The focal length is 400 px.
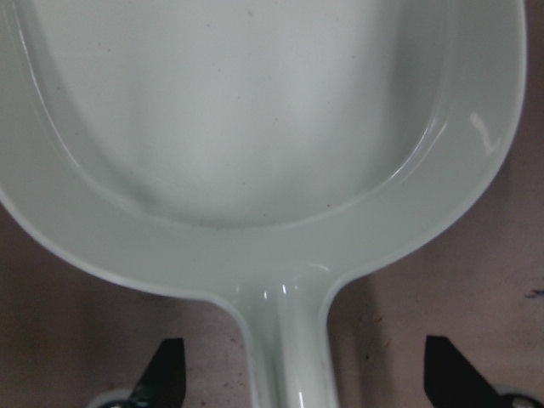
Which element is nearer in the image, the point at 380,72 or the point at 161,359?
the point at 161,359

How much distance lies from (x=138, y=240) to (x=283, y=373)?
82mm

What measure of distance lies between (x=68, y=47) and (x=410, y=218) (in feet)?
0.577

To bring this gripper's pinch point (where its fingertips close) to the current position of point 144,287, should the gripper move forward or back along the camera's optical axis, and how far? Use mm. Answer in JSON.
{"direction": "back", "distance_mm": 23}

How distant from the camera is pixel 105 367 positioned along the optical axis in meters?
0.203

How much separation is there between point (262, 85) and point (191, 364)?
147mm

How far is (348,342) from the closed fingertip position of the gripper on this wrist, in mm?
58

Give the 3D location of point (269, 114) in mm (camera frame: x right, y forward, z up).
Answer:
(-2, 197, 45)

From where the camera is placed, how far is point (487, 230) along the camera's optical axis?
8.18 inches

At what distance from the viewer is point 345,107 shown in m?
0.197

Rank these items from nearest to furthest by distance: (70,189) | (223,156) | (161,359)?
(161,359) < (70,189) < (223,156)

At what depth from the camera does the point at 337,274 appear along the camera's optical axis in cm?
14.6

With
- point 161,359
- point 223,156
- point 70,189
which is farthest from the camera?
point 223,156

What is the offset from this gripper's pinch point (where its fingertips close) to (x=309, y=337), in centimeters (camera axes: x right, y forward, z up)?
(0.1, -1.6, 0.9)

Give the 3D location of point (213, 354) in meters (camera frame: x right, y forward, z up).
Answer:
(-0.031, 0.205, -0.078)

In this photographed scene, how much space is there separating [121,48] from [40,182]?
0.076 metres

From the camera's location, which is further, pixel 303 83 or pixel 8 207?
pixel 303 83

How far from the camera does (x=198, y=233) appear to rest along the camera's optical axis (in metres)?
0.195

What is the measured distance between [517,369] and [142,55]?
0.255 m

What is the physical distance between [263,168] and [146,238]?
65mm

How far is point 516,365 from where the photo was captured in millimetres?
214

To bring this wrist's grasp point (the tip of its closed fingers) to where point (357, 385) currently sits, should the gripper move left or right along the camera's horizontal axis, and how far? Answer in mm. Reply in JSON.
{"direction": "right", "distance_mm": 33}

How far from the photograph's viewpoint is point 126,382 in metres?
0.204

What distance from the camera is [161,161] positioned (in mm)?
195

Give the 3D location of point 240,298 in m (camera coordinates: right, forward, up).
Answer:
(-0.012, 0.144, -0.034)

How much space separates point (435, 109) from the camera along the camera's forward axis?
0.637ft

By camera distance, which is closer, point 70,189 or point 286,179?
point 70,189
